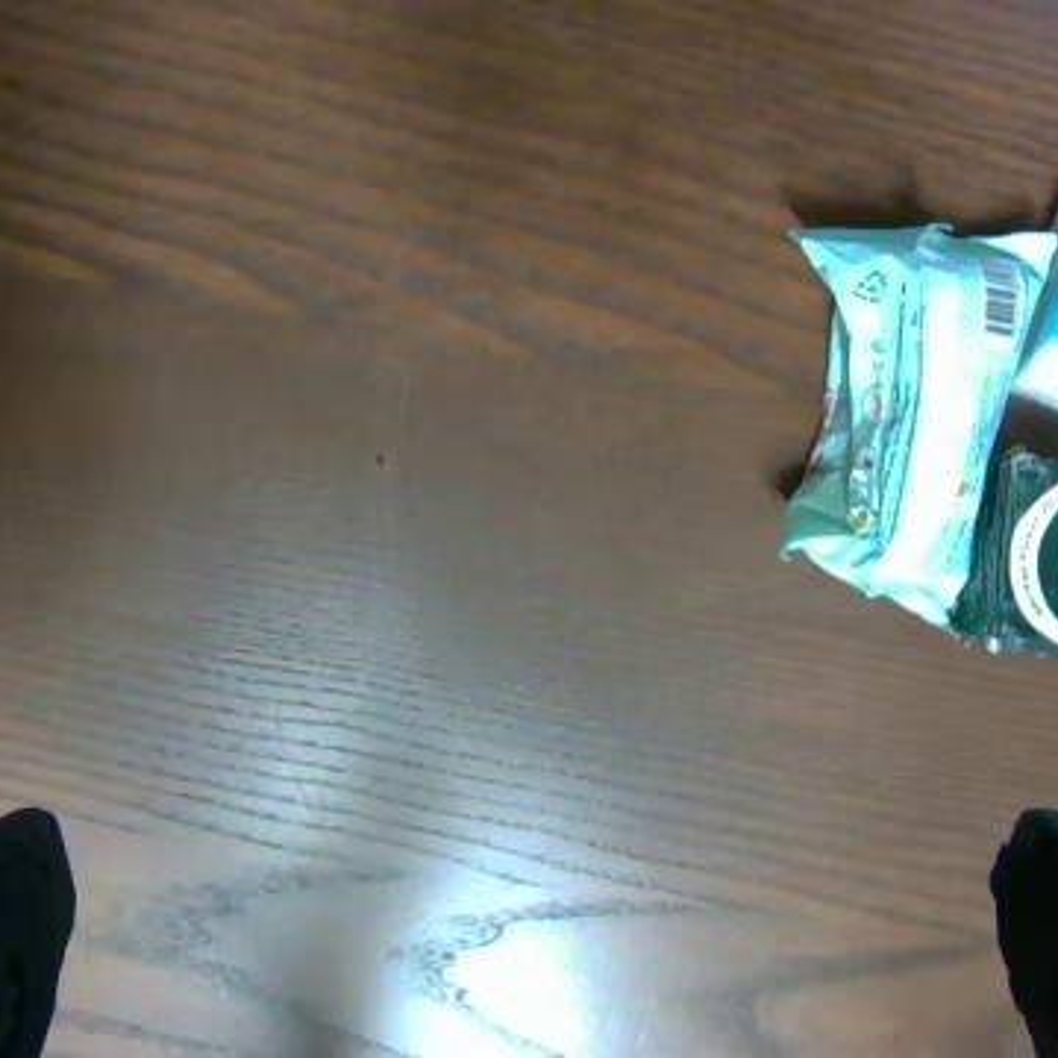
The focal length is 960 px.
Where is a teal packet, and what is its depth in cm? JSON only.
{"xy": [933, 292], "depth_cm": 27.9}
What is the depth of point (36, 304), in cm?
30.0
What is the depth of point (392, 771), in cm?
32.9
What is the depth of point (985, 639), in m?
0.304
